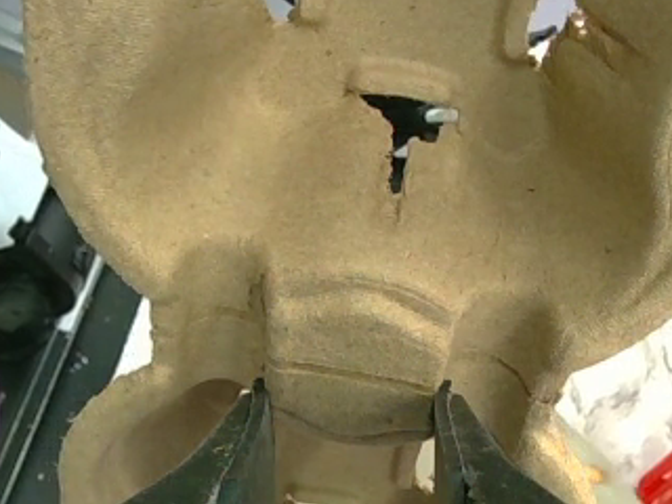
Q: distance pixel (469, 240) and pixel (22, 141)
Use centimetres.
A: About 39.8 centimetres, straight-line.
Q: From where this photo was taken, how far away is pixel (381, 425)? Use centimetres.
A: Close to 14.4 centimetres.
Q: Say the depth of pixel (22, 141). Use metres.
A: 0.479 metres, roughly.
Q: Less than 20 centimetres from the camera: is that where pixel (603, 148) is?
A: Yes
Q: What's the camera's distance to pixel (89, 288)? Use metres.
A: 0.629 metres or so.
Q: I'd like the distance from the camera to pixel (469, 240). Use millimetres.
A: Roughly 139 millimetres.
